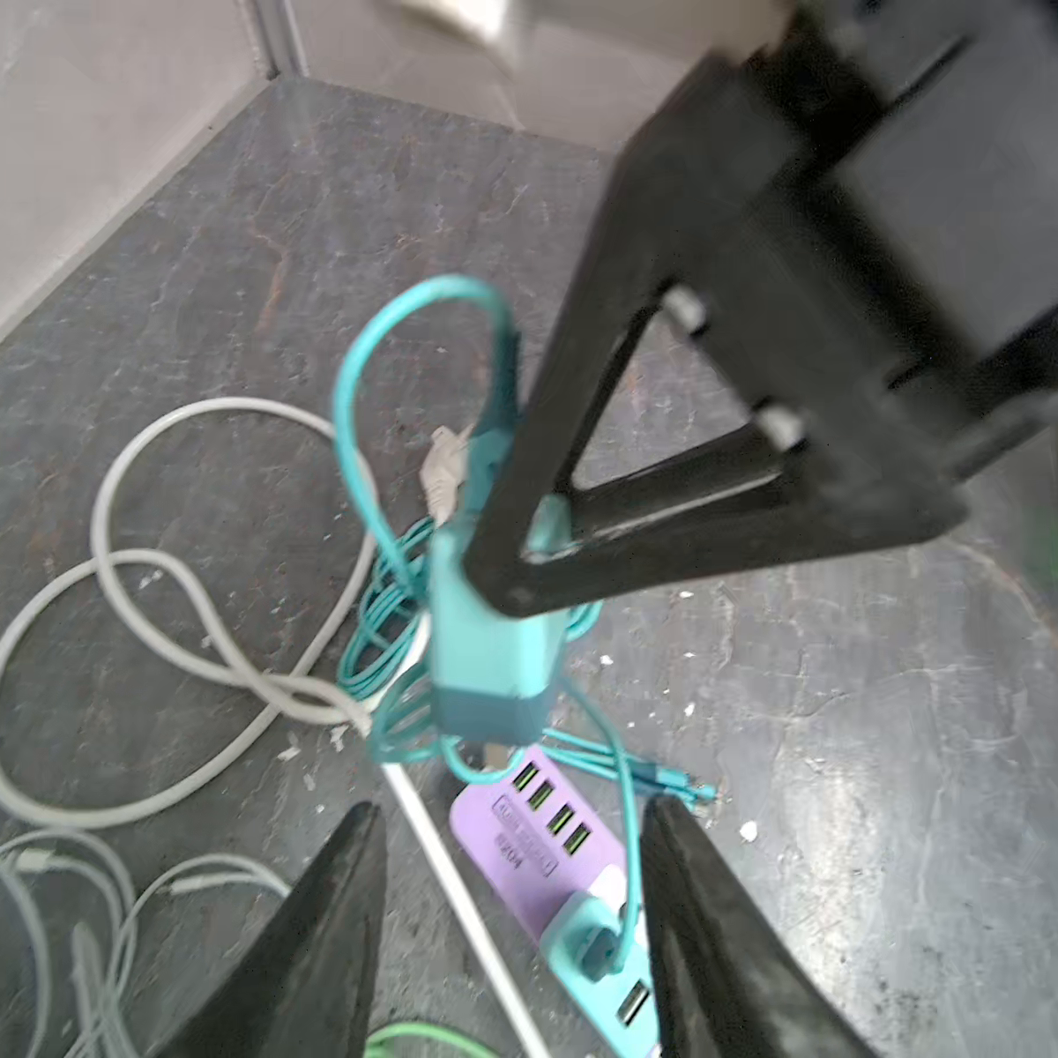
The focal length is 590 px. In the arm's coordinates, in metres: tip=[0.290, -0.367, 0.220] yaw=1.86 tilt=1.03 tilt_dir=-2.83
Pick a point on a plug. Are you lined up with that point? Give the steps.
Plug: at (488, 659)
Going straight down, the gripper lands at: (522, 877)
Offset right in the picture ≈ -0.005 m
Offset up in the picture ≈ 0.033 m
Picture right, in the arm's axes = (cos(yaw), sin(yaw)) = (cos(1.86), sin(1.86)) = (-0.285, 0.958)
Picture up, in the arm's axes = (-sin(yaw), cos(yaw)) = (-0.958, -0.285)
Move = offset right × picture right + offset up × picture up = -0.005 × (-0.285, 0.958) + 0.033 × (-0.958, -0.285) = (-0.030, -0.014) m
Target = tip + move = (0.290, -0.367) + (-0.030, -0.014) = (0.260, -0.381) m
Length of the move = √((-0.030)² + (-0.014)²) = 0.033 m
Lined up (within 0.02 m)? 0.033 ≥ 0.02, so no
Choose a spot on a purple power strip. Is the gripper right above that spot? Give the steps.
Purple power strip: at (539, 823)
Going straight down, the gripper lands at: (522, 877)
Offset right in the picture ≈ 0.008 m
Offset up in the picture ≈ 0.019 m
Picture right, in the arm's axes = (cos(yaw), sin(yaw)) = (cos(1.86), sin(1.86)) = (-0.285, 0.958)
Picture up, in the arm's axes = (-sin(yaw), cos(yaw)) = (-0.958, -0.285)
Move = offset right × picture right + offset up × picture up = 0.008 × (-0.285, 0.958) + 0.019 × (-0.958, -0.285) = (-0.020, 0.002) m
Target = tip + move = (0.290, -0.367) + (-0.020, 0.002) = (0.270, -0.365) m
Length of the move = √((-0.020)² + 0.002²) = 0.02010 m
Lined up (within 0.02 m)? 0.02010 ≥ 0.02, so no
